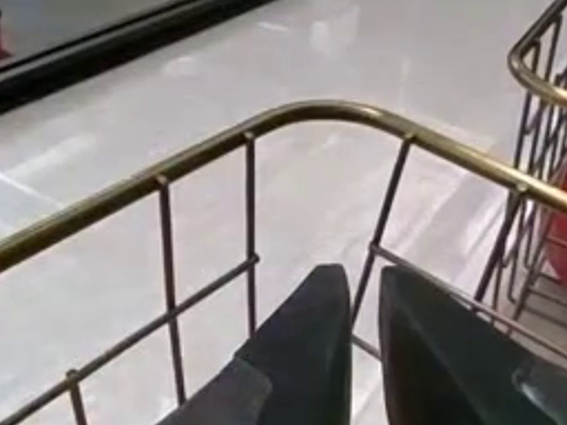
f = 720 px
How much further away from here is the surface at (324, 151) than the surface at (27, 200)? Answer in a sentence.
From the camera, the surface at (324, 151) is more distant than the surface at (27, 200) by 2.1 inches.
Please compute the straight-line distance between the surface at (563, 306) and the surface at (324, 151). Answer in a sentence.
Measured in 3D, the distance from the surface at (563, 306) to the surface at (324, 151) is 5.8 inches.
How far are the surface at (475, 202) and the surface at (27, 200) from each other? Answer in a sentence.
The segment joining the surface at (475, 202) and the surface at (27, 200) has a length of 8.6 inches.
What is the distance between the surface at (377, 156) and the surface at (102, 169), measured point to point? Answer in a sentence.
The distance of the surface at (377, 156) from the surface at (102, 169) is about 5.7 inches.
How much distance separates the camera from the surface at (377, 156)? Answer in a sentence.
The surface at (377, 156) has a depth from the camera of 15.3 inches.
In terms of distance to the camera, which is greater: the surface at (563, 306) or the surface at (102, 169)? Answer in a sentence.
Comparing the surface at (102, 169) and the surface at (563, 306), the more distant object is the surface at (102, 169).
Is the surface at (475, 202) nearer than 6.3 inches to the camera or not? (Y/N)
N
